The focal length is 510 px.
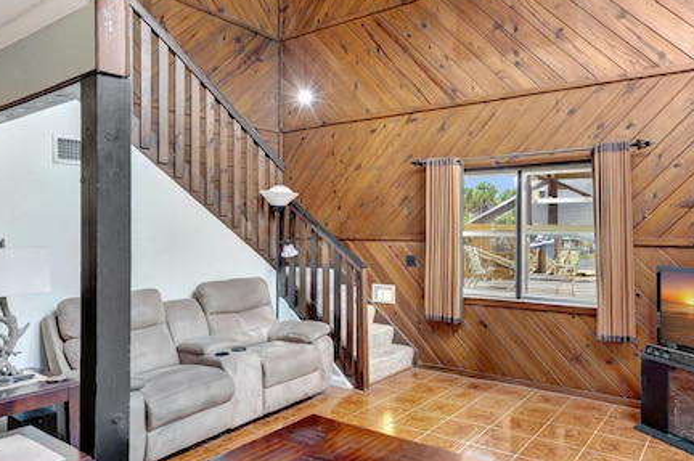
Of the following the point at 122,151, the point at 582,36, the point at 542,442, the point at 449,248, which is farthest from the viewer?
the point at 449,248

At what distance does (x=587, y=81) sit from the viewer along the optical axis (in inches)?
168

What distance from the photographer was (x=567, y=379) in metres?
4.49

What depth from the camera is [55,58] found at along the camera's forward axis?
2.52 metres

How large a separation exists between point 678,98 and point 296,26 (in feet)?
15.2

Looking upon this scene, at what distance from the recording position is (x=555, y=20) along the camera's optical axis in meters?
4.44

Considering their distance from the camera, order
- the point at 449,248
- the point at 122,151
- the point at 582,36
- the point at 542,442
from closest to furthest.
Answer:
the point at 122,151, the point at 542,442, the point at 582,36, the point at 449,248

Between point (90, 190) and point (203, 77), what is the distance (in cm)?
276

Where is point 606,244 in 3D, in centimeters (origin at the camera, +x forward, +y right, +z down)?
(415, 222, 13)

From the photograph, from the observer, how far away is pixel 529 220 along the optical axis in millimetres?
4841

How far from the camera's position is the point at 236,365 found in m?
3.97

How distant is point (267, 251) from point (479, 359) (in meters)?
2.40

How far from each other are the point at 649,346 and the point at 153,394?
3.45 m

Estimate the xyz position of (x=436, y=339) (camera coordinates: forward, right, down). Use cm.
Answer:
(536, 95, 114)

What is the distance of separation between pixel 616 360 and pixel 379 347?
7.46 feet

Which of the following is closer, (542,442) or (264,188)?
(542,442)

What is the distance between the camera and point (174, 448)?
11.6ft

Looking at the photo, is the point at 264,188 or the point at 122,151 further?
the point at 264,188

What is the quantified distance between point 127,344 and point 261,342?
234cm

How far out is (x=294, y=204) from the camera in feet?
17.8

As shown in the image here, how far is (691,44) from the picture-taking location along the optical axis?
375 centimetres

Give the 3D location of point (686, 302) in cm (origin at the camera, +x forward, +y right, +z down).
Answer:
(346, 246, 53)

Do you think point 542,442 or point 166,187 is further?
point 166,187
